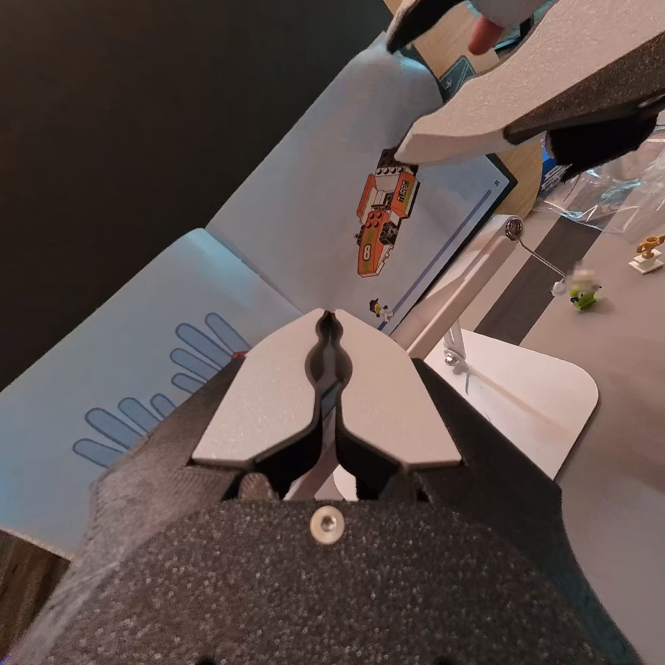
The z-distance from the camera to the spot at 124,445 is 12 centimeters.
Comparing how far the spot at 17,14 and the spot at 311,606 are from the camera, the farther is the spot at 17,14.
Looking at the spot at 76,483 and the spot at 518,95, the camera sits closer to the spot at 518,95.
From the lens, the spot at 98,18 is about 11 centimeters away.
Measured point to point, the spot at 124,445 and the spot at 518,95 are 20 centimeters apart.
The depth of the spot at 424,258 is 15 centimeters.
